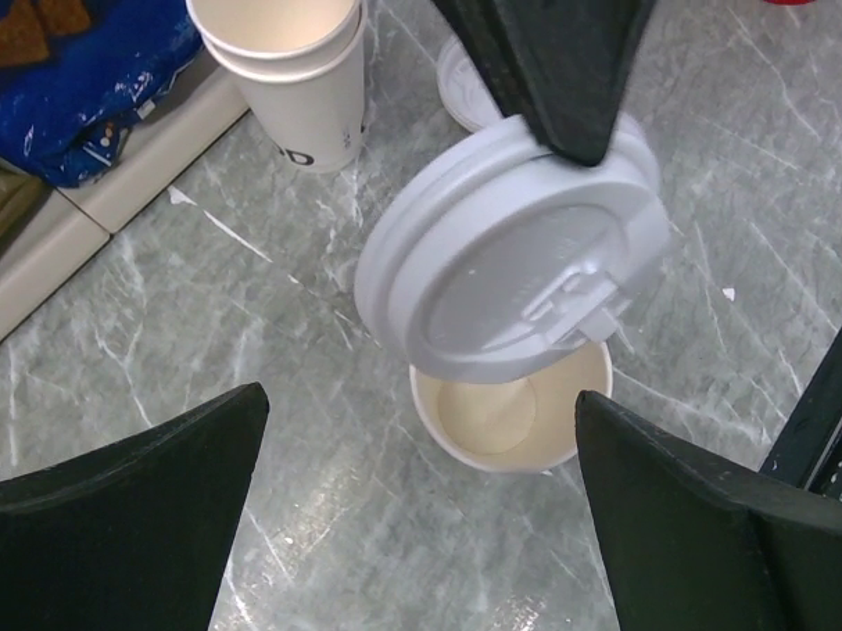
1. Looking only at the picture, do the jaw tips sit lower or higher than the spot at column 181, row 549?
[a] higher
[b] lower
[a]
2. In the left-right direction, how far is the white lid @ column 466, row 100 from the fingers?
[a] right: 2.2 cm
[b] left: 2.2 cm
[a]
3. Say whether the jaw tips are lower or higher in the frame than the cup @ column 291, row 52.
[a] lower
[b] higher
[a]
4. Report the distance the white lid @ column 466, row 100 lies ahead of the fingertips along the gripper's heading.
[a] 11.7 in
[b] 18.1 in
[a]
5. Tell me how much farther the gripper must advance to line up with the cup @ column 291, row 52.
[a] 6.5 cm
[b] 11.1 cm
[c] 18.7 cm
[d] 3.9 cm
[c]
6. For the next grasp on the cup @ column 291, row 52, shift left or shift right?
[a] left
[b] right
[a]
